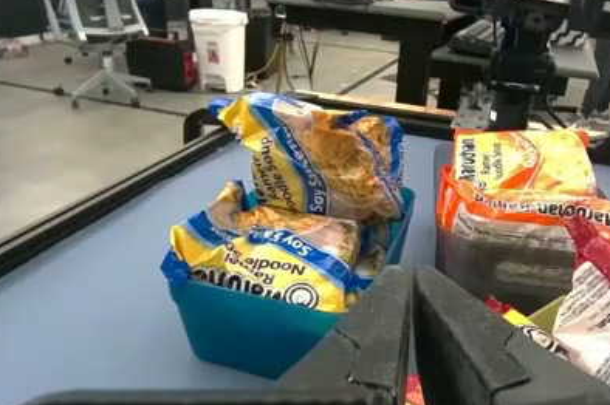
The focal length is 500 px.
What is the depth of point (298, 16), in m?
1.199
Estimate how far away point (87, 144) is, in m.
2.885
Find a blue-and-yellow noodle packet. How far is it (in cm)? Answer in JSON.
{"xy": [327, 150], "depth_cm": 33.6}
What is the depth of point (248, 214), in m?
0.353
